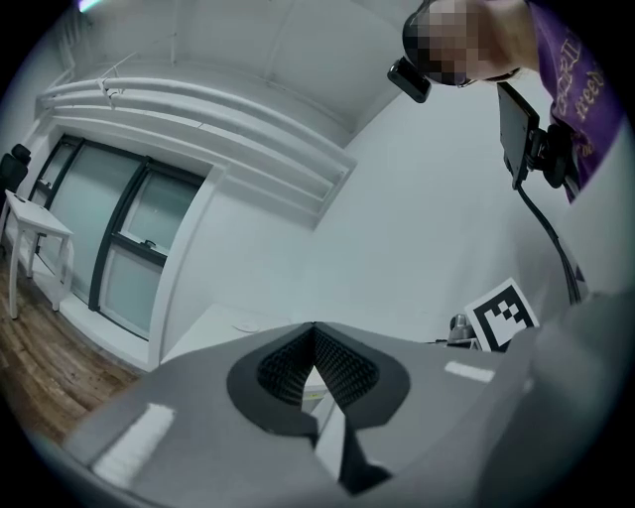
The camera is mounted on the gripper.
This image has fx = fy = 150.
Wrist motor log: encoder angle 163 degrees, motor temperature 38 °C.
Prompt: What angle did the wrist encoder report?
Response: The wrist encoder reported an angle of 163 degrees.

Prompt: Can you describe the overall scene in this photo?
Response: A wide, fisheye view shows a plain white-walled room with a grey gripper with black textured pads in the foreground. Dark-framed windows and a white table are on the left, while a person in a purple top is at the upper right. A black-and-white square marker stands on the right.

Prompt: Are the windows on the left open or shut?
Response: They look shut.

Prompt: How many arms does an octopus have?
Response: Eight arms

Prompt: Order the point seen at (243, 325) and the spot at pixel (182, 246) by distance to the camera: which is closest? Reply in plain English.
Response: That's the point seen at (243, 325).

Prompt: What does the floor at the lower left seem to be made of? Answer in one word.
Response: Wood

